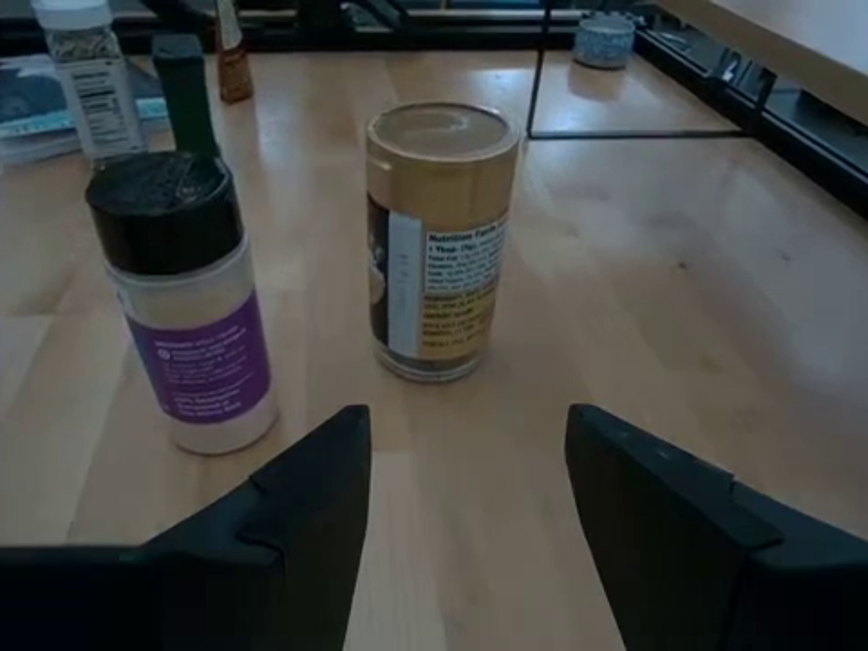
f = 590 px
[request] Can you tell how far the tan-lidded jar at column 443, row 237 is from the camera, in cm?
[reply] ~22.4 cm.
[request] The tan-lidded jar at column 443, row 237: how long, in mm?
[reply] ~121 mm.
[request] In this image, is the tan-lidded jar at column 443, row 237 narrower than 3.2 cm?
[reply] No.
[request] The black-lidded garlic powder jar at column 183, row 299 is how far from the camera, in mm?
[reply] ~187 mm.
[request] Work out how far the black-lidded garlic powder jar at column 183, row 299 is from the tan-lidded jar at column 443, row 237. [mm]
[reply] ~96 mm.
